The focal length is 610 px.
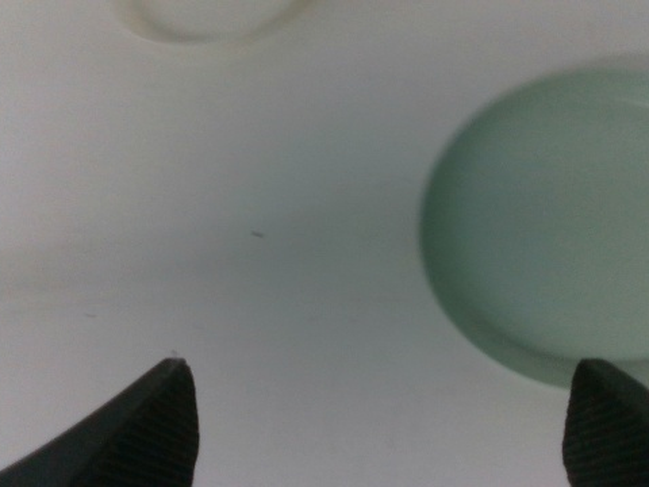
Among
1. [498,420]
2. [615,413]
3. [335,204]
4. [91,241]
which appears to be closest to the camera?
[615,413]

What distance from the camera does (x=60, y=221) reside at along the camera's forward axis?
431 millimetres

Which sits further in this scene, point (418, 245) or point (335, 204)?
point (335, 204)

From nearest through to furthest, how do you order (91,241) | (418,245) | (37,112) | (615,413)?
(615,413) → (418,245) → (91,241) → (37,112)

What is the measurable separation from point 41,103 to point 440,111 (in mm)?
309

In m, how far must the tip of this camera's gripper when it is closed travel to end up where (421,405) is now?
0.22

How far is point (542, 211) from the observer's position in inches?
13.55

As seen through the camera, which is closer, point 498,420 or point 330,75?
point 498,420

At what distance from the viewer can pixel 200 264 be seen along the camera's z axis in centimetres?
39.1

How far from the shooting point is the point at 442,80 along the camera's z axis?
0.39 m

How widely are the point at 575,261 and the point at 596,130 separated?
0.08 metres

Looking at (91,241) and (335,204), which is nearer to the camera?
(335,204)

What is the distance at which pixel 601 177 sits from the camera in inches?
13.46

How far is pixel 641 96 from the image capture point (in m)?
0.35

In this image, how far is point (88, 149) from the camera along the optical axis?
0.45 meters

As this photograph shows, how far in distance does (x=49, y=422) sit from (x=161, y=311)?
0.308ft

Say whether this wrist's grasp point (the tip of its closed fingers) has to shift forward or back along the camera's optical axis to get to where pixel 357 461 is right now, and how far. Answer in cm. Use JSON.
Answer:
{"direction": "forward", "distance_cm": 20.6}

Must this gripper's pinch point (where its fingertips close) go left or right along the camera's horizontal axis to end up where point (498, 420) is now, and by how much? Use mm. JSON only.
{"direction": "right", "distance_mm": 80}

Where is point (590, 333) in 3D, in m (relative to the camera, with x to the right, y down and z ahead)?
(0.138, 0.047, 0.315)

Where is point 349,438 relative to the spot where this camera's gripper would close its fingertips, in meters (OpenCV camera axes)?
(0.003, 0.073, 0.211)

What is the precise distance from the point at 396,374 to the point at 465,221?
0.318 ft

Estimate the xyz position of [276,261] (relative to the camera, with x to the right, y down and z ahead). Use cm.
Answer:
(-3.0, 1.1, 37.6)

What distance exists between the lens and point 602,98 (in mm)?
358

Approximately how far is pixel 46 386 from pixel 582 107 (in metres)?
0.37

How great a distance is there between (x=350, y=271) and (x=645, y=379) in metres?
0.16

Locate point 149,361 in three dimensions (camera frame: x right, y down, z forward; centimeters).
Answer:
(-10.7, 7.2, 37.5)

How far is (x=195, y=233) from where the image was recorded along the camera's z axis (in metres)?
0.40
